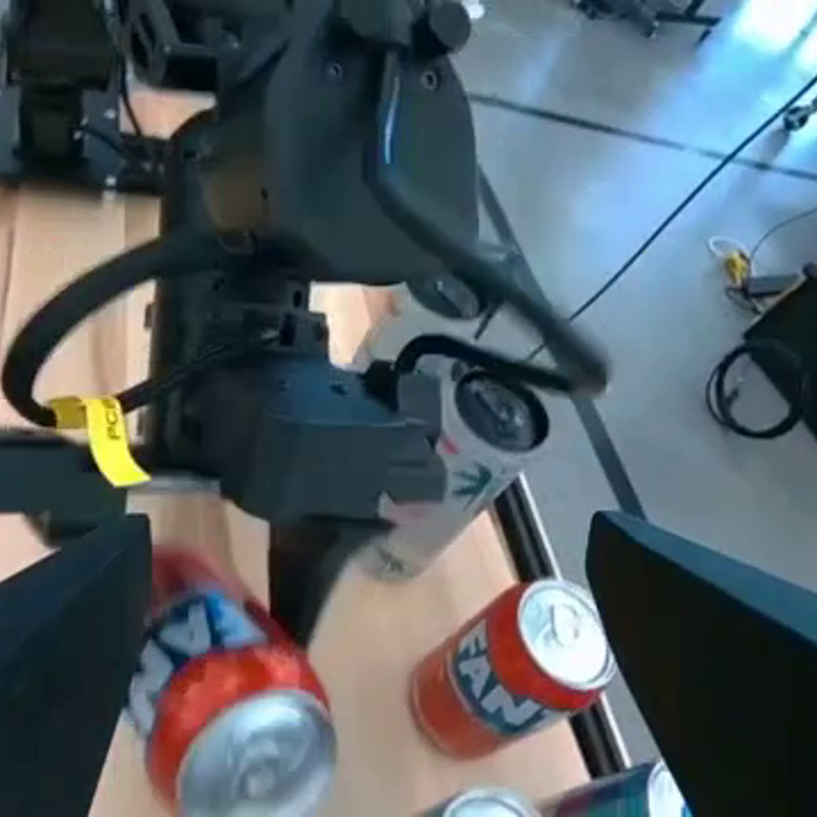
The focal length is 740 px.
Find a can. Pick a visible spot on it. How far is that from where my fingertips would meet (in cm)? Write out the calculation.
Where the fingertips would meet: at (385, 539), depth: about 10.9 cm
Can: at (520, 670), depth: about 34.8 cm
Ahead = object depth - fingertip depth = 34.8 - 10.9 = 23.9 cm
Right of the fingertips: about 8.8 cm
Down from the fingertips: about 10.4 cm
Distance = sqrt(ahead^2 + right^2 + down^2) = sqrt(23.9^2 + 8.8^2 + 10.4^2) = 27.5 cm
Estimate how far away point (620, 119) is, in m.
3.380
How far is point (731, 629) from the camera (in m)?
0.076
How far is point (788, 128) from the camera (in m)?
3.994
